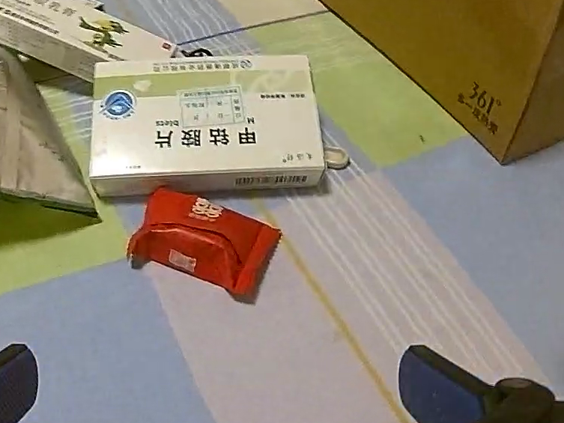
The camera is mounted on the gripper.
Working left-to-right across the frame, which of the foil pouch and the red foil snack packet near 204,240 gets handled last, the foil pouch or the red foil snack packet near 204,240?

The red foil snack packet

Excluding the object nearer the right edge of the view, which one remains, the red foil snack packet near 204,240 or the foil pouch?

The foil pouch

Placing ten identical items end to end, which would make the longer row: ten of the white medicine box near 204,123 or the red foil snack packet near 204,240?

The white medicine box

